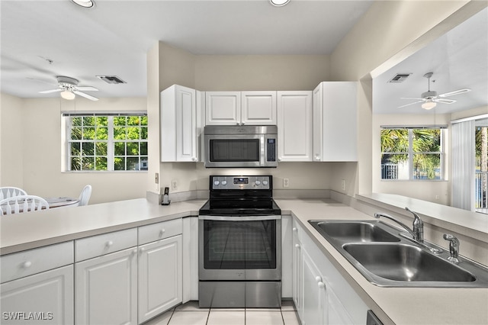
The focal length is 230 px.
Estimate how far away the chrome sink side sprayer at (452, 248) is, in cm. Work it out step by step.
Edge pixels: (449, 234), (456, 263)
True size ≈ 13.2 cm
Apparent size = √((456 - 449)² + (263 - 234)²) = 30 px
Depth = focal length × true size / apparent size = 230 × 13.2 / 30 = 101.2 cm
